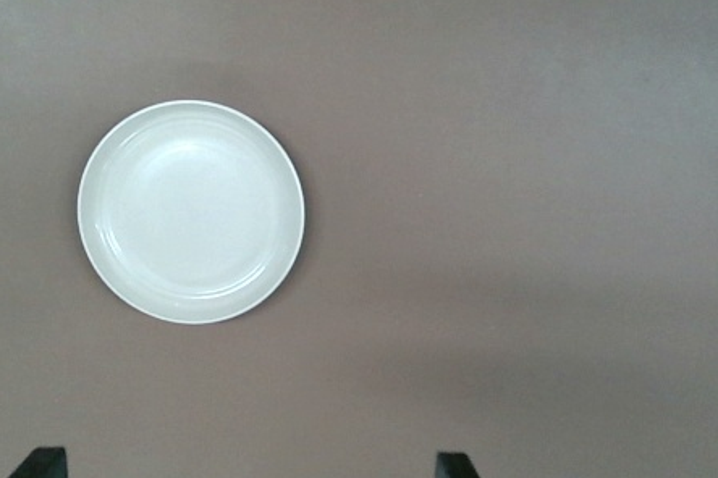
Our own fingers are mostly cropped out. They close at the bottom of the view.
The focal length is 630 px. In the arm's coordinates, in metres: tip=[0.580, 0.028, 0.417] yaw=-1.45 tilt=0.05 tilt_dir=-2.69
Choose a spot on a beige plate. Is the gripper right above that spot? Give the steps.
Beige plate: pixel (191, 212)
Going straight down, the gripper lands at: (275, 233)
Offset right in the picture ≈ -0.075 m
Offset up in the picture ≈ 0.019 m
Picture right, in the arm's axes = (cos(yaw), sin(yaw)) = (cos(-1.45), sin(-1.45)) = (0.121, -0.993)
Picture up, in the arm's axes = (-sin(yaw), cos(yaw)) = (0.993, 0.121)
Move = offset right × picture right + offset up × picture up = -0.075 × (0.121, -0.993) + 0.019 × (0.993, 0.121) = (0.010, 0.077) m
New position = tip + move = (0.580, 0.028) + (0.010, 0.077) = (0.590, 0.105) m
Length of the move = √(0.010² + 0.077²) = 0.078 m
Lined up (within 0.02 m)? 0.078 ≥ 0.02, so no
